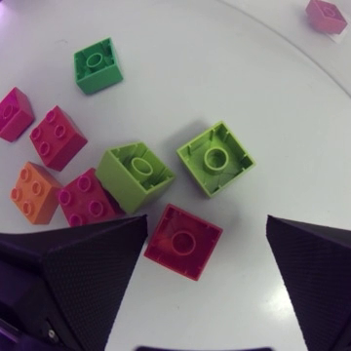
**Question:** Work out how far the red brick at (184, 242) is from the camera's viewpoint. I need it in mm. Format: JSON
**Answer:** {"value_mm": 115}

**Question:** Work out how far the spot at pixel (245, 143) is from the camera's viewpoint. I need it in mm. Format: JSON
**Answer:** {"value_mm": 140}

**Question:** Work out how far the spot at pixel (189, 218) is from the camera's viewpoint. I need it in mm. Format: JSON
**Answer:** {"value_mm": 115}

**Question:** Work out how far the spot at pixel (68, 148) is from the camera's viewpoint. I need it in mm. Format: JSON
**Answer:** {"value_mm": 138}

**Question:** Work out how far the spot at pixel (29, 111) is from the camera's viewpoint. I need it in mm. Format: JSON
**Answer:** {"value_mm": 152}

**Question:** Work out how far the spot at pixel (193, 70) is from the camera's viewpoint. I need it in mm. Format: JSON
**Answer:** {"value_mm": 152}

